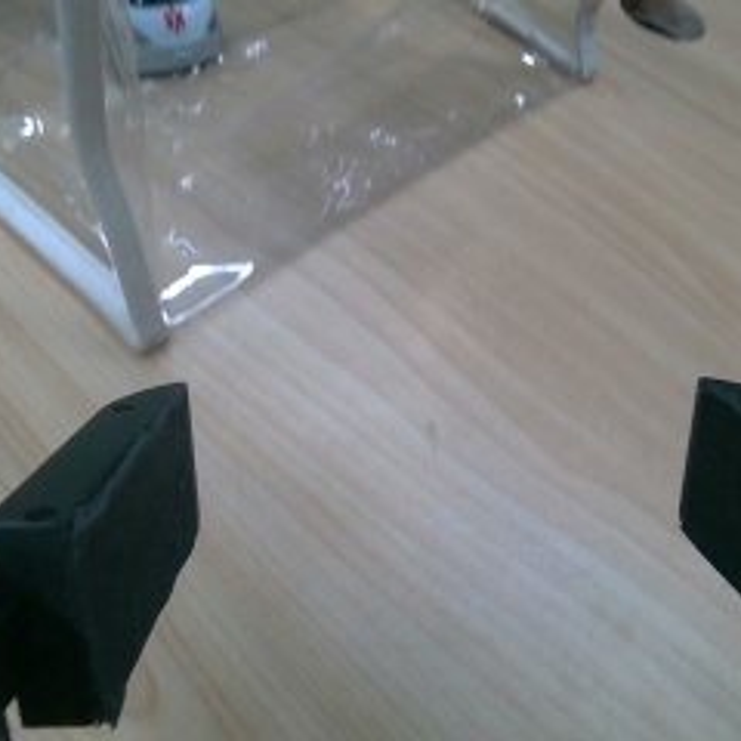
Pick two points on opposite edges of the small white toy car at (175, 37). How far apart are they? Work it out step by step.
Real size ≈ 3.1 cm
Endpoints: (137, 37), (220, 37)
Size in pixels = 220 − 137 = 83 px
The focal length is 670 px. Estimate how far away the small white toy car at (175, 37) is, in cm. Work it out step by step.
Depth = focal length × real size / size in pixels = 670 × 3.1 / 83 = 25.0 cm
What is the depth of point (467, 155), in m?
0.272
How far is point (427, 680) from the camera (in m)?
0.166
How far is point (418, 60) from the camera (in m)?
0.299
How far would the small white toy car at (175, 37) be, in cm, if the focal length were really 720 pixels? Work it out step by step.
Depth = focal length × real size / size in pixels = 720 × 3.1 / 83 = 26.9 cm
